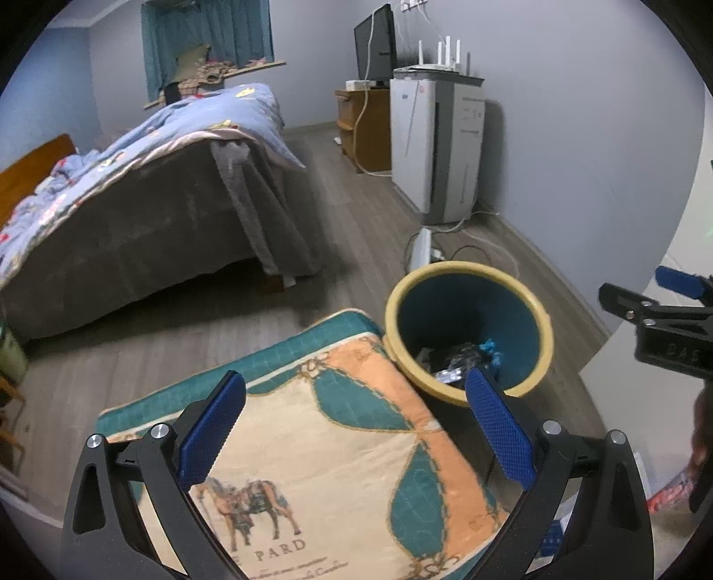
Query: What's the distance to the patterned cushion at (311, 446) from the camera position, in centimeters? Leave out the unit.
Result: 28.5
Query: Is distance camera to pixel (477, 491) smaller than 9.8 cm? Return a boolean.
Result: false
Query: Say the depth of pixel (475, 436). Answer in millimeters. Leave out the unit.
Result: 474
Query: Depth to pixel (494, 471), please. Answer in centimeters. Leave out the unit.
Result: 41.2
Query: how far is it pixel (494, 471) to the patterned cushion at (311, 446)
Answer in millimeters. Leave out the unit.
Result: 389
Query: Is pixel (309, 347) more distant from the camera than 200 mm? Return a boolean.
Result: true
